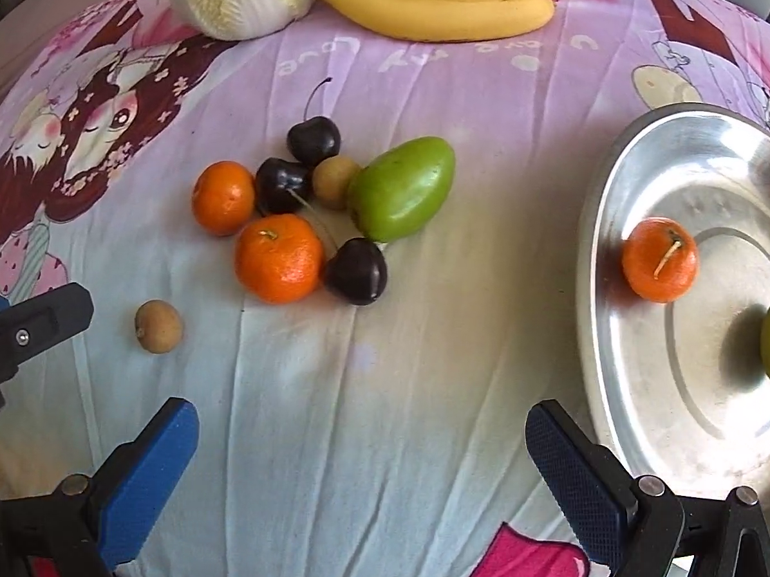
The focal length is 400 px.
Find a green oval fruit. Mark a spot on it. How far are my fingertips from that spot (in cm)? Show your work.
Where the fingertips would meet: pixel (362, 394), depth ≈ 12.9 cm
Green oval fruit: pixel (403, 186), depth ≈ 16.1 cm
Forward = object depth - fingertip depth = 16.1 - 12.9 = 3.2 cm
Right of the fingertips ≈ 1.7 cm
Down from the fingertips ≈ -7.8 cm
Straight-line distance = √(forward² + right² + down²) = √(3.2² + 1.7² + (-7.8)²) = 8.6 cm
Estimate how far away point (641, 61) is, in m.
0.186
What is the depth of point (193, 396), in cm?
17.6
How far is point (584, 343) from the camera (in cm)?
12.3
